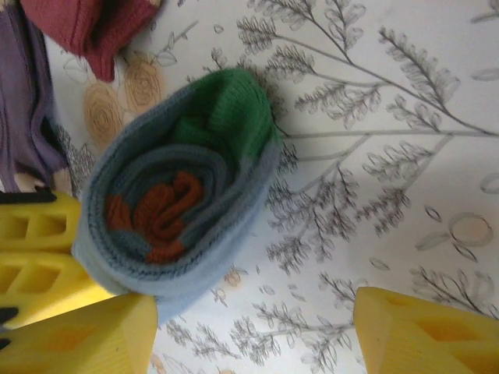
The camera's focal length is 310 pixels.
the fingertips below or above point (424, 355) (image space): above
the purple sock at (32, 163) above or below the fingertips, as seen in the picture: above
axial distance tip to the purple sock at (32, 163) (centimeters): 13.3
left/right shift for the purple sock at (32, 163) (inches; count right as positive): -6.1
